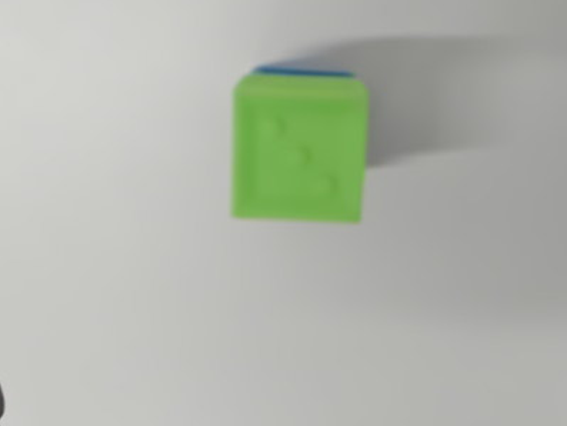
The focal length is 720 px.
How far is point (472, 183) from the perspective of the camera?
0.399m

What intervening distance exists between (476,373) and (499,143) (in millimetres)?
140

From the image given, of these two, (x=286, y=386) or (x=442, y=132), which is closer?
(x=442, y=132)

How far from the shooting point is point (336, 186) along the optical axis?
0.964ft

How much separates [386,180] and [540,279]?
108 mm

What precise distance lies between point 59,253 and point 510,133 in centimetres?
26.1

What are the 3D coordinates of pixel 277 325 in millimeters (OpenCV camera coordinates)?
(-3, 66, 426)

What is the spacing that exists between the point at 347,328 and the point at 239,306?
6.5cm

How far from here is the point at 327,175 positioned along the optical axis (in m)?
0.293

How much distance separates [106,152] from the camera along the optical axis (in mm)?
400

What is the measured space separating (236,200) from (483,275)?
18.3cm

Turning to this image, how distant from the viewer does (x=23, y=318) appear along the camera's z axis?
42.9 cm

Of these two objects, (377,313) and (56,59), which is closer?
(56,59)

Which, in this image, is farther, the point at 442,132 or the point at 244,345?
the point at 244,345

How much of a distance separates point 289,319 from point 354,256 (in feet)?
0.179

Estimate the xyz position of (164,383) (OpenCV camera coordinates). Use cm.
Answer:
(-7.1, 10.3, 43.9)

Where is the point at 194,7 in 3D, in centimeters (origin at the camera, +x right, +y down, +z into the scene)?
(-4.6, -10.6, 37.8)

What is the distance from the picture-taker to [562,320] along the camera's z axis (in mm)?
420

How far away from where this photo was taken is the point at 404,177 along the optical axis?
39.9cm

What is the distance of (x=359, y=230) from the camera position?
1.340ft

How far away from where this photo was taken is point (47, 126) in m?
0.397
